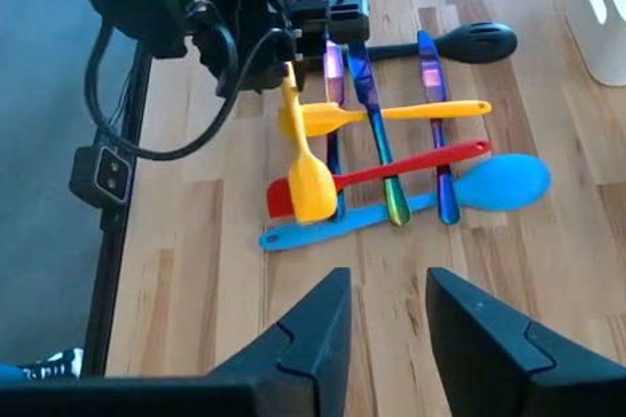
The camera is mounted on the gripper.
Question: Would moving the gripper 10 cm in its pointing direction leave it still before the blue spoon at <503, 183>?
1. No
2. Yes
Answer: 2

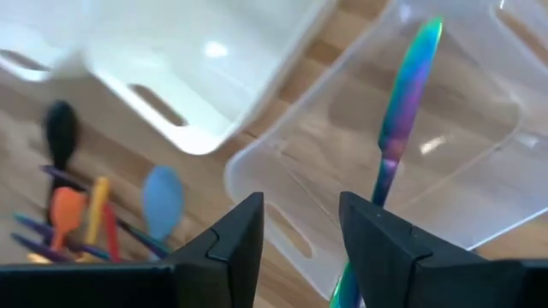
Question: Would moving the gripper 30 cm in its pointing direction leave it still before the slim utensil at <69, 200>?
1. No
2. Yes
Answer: 1

